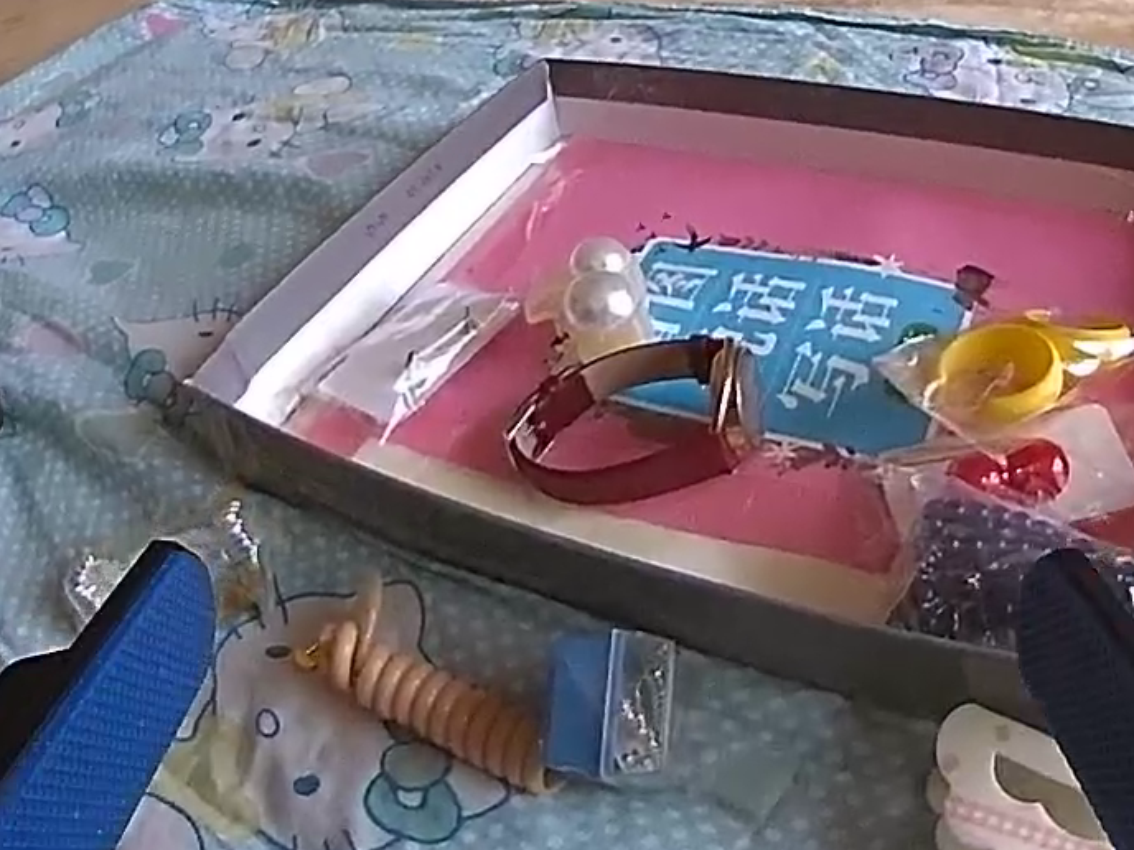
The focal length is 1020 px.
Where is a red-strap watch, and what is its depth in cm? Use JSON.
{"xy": [709, 443], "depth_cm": 26.2}
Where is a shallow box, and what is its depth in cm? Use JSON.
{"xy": [747, 183], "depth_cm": 39.7}
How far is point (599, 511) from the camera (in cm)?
27.6
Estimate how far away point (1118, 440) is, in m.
0.250
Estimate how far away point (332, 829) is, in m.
0.213
